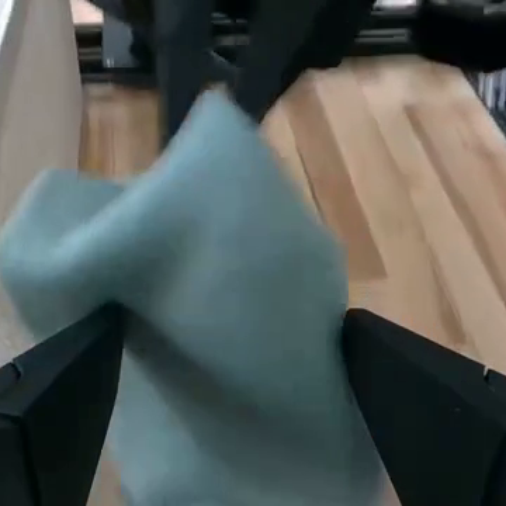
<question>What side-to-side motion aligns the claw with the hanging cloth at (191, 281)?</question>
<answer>left by 1cm</answer>
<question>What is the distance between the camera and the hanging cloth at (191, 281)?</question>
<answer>10cm</answer>
